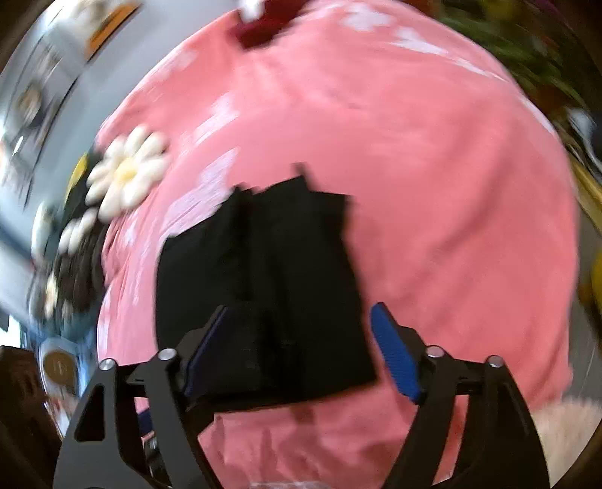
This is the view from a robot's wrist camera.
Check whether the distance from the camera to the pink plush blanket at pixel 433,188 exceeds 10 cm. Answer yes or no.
yes
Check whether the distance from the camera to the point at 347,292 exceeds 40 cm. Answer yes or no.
no
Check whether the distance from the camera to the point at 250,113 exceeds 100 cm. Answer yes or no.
no
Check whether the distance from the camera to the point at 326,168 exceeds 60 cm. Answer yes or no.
no
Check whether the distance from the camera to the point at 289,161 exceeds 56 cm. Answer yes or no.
no
